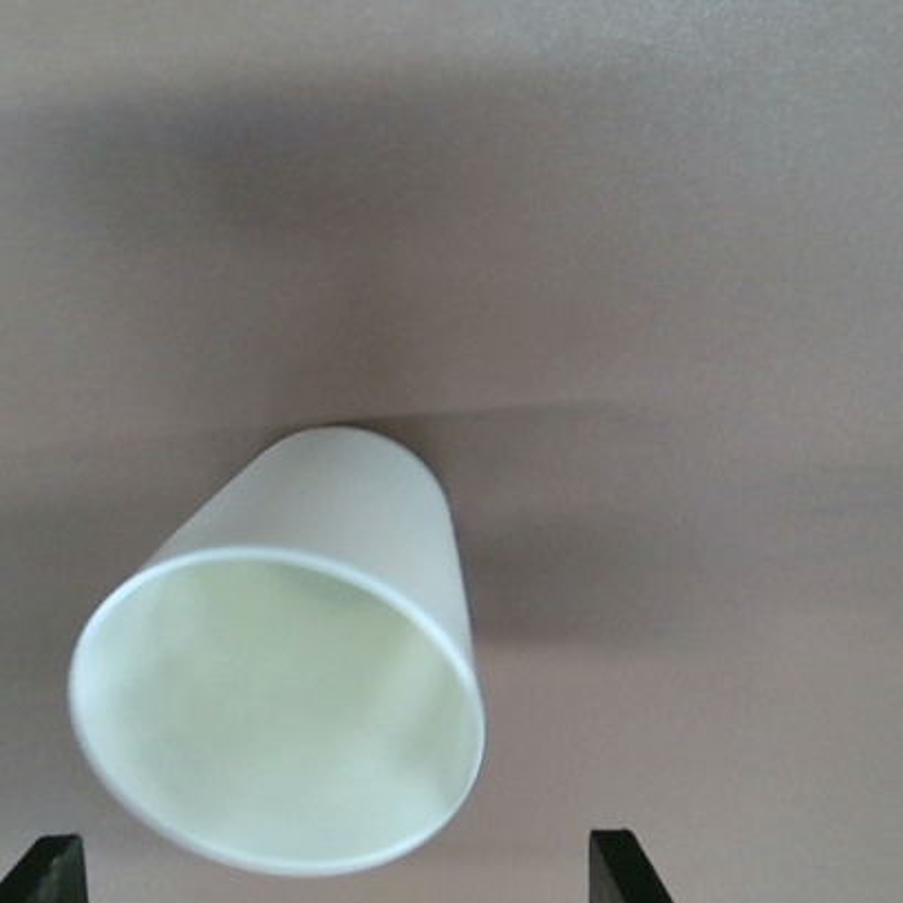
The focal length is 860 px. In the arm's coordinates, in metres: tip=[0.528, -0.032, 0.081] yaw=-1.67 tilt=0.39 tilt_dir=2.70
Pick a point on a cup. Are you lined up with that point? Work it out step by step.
Cup: at (279, 700)
Going straight down, the gripper lands at: (358, 752)
Offset right in the image ≈ -0.021 m
Offset up in the image ≈ 0.001 m
Image right, in the arm's axes = (cos(yaw), sin(yaw)) = (cos(-1.67), sin(-1.67)) = (-0.099, -0.995)
Image up, in the arm's axes = (-sin(yaw), cos(yaw)) = (0.995, -0.099)
Move = offset right × image right + offset up × image up = -0.021 × (-0.099, -0.995) + 0.001 × (0.995, -0.099) = (0.003, 0.021) m
Goal = tip + move = (0.528, -0.032) + (0.003, 0.021) = (0.531, -0.011) m
Distance to move = √(0.003² + 0.021²) = 0.021 m
Lined up (within 0.02 m)? 0.021 ≥ 0.02, so no
